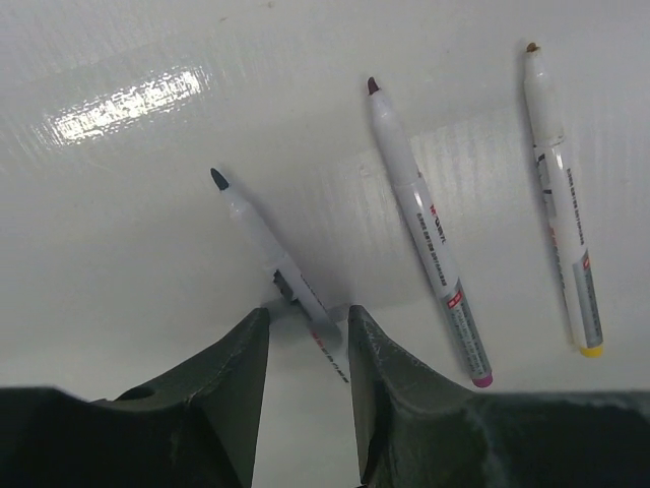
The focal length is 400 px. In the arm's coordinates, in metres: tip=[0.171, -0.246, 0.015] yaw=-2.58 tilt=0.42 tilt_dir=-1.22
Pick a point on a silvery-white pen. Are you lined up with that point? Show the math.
Silvery-white pen: pixel (266, 244)
Spot straight below the gripper: (308, 312)
Error right in the image ≈ -0.014 m
Error up in the image ≈ 0.028 m
Image right, in the arm's axes = (cos(yaw), sin(yaw)) = (cos(-2.58), sin(-2.58)) = (-0.846, -0.533)
Image up, in the arm's axes = (-sin(yaw), cos(yaw)) = (0.533, -0.846)
Move = error right × image right + error up × image up = -0.014 × (-0.846, -0.533) + 0.028 × (0.533, -0.846) = (0.027, -0.016) m
New position = tip + move = (0.171, -0.246) + (0.027, -0.016) = (0.198, -0.262) m
Length of the move = √(0.027² + (-0.016)²) = 0.031 m
Lined up (within 0.02 m)? 0.031 ≥ 0.02, so no
